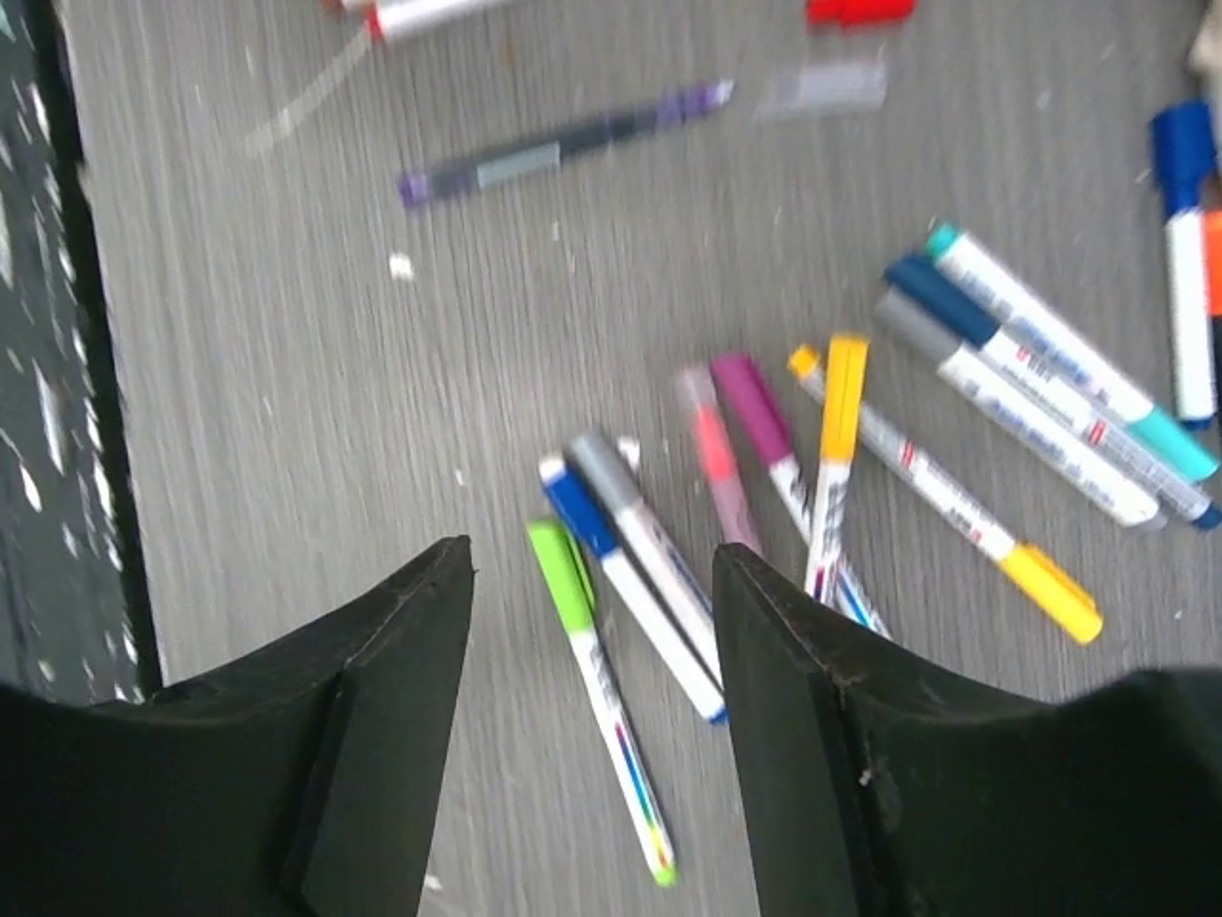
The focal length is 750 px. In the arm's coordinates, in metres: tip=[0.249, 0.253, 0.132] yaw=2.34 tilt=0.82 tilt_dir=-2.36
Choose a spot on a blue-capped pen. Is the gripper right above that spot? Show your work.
Blue-capped pen: at (566, 491)
Where the gripper would land: (601, 501)
Gap right in the image: about -0.013 m
Gap up in the image: about 0.004 m
Image right, in the arm's axes = (cos(yaw), sin(yaw)) = (cos(2.34), sin(2.34)) = (-0.696, 0.718)
Image up, in the arm's axes = (-sin(yaw), cos(yaw)) = (-0.718, -0.696)
Move = gap right * image right + gap up * image up = -0.013 * (-0.696, 0.718) + 0.004 * (-0.718, -0.696) = (0.006, -0.012) m
Target = tip + move = (0.249, 0.253) + (0.006, -0.012) = (0.255, 0.241) m
Distance to move = sqrt(0.006^2 + (-0.012)^2) = 0.013 m
Lined up (within 0.02 m)? 0.013 < 0.02, so yes
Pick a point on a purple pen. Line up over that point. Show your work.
Purple pen: at (531, 153)
Where the gripper would land: (601, 501)
Gap right in the image: about -0.025 m
Gap up in the image: about 0.123 m
Image right, in the arm's axes = (cos(yaw), sin(yaw)) = (cos(2.34), sin(2.34)) = (-0.696, 0.718)
Image up, in the arm's axes = (-sin(yaw), cos(yaw)) = (-0.718, -0.696)
Move = gap right * image right + gap up * image up = -0.025 * (-0.696, 0.718) + 0.123 * (-0.718, -0.696) = (-0.071, -0.104) m
Target = tip + move = (0.249, 0.253) + (-0.071, -0.104) = (0.178, 0.149) m
Distance to move = sqrt((-0.071)^2 + (-0.104)^2) = 0.126 m
Lined up before the move (within 0.02 m)? 0.126 >= 0.02, so no
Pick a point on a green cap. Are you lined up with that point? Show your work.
Green cap: at (558, 553)
Where the gripper would land: (601, 501)
Gap right in the image: about -0.015 m
Gap up in the image: about -0.018 m
Image right, in the arm's axes = (cos(yaw), sin(yaw)) = (cos(2.34), sin(2.34)) = (-0.696, 0.718)
Image up, in the arm's axes = (-sin(yaw), cos(yaw)) = (-0.718, -0.696)
Move = gap right * image right + gap up * image up = -0.015 * (-0.696, 0.718) + (-0.018) * (-0.718, -0.696) = (0.023, 0.002) m
Target = tip + move = (0.249, 0.253) + (0.023, 0.002) = (0.272, 0.255) m
Distance to move = sqrt(0.023^2 + 0.002^2) = 0.023 m
Lined up (within 0.02 m)? 0.023 >= 0.02, so no
